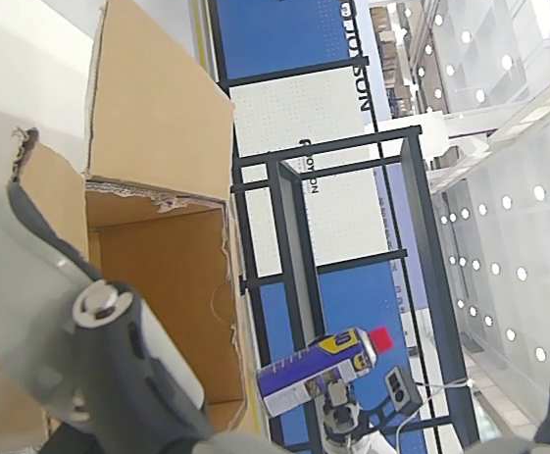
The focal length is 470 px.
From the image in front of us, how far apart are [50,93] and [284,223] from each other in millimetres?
640

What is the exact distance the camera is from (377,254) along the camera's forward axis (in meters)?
3.285

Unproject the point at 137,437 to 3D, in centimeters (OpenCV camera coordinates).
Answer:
(-2.0, 3.1, 7.8)

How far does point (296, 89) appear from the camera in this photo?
3.421 m

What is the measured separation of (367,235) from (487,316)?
124.91 inches

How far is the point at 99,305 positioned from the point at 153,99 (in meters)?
0.302

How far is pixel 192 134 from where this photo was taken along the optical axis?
1.470 ft

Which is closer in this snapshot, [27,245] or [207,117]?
[27,245]

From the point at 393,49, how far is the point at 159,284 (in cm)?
466.2

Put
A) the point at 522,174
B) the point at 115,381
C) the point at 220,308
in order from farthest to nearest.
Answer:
the point at 522,174
the point at 220,308
the point at 115,381

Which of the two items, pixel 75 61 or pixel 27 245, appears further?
pixel 75 61

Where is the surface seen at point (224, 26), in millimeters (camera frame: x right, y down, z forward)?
(-397, -1498, 3513)

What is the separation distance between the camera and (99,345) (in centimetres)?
8.5

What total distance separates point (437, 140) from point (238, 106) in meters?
2.355

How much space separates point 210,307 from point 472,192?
5616 millimetres

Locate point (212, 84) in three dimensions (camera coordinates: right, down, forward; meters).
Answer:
(-0.065, -0.145, 0.487)

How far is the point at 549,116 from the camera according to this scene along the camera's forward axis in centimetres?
482.9

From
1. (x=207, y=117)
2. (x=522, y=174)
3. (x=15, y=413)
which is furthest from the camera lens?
(x=522, y=174)

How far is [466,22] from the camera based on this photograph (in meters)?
4.721

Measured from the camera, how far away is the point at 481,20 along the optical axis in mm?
4670

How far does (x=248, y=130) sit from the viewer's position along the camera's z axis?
11.435 ft

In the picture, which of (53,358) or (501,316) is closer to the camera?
(53,358)

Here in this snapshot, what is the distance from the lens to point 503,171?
5.300m
